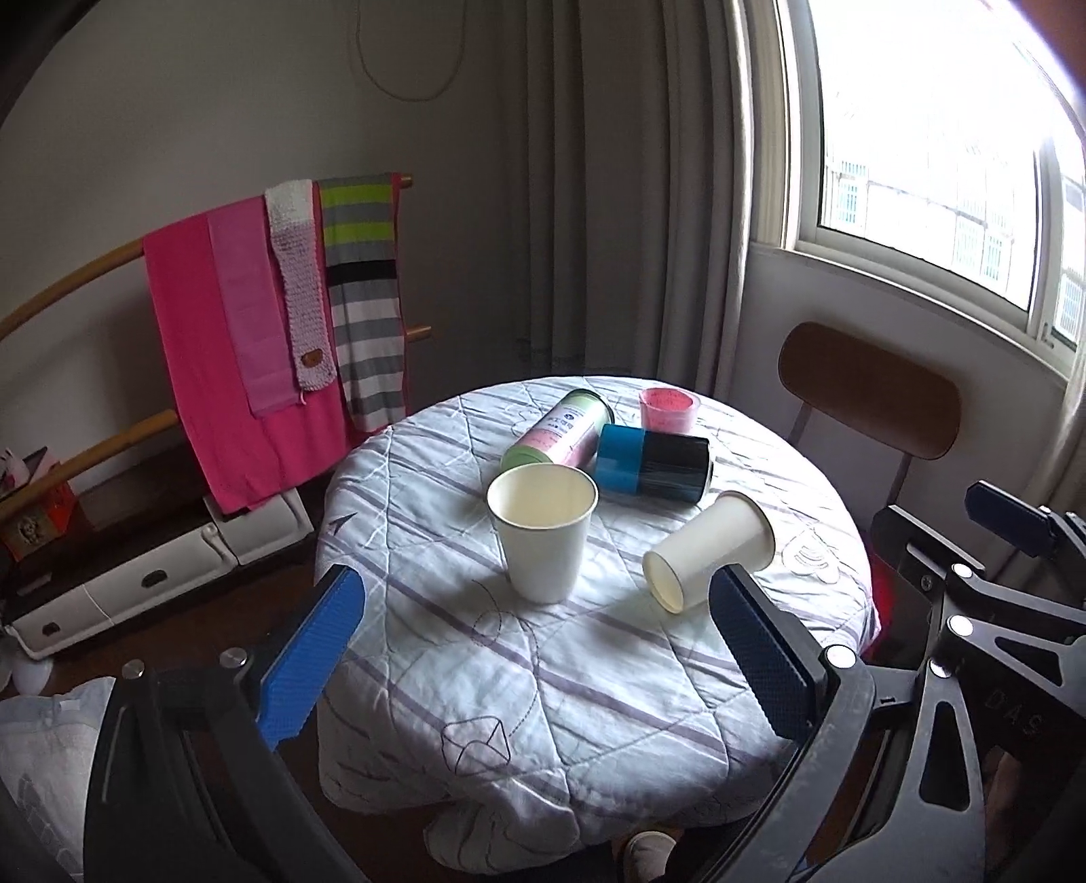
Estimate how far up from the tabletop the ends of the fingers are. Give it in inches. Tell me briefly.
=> The fingertips are 6.4 inches off the tabletop.
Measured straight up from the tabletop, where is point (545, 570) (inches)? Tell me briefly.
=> Relative to the tabletop, the height of point (545, 570) is 1.6 inches.
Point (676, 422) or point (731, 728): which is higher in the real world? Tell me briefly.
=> The one that's higher is point (676, 422).
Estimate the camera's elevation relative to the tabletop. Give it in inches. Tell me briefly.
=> The camera is 10.3 inches above the tabletop.
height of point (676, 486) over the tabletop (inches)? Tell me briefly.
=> Point (676, 486) is 1.0 inches above the tabletop.
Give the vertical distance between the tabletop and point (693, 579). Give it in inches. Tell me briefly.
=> Measured up from the tabletop, point (693, 579) is at 1.7 inches.
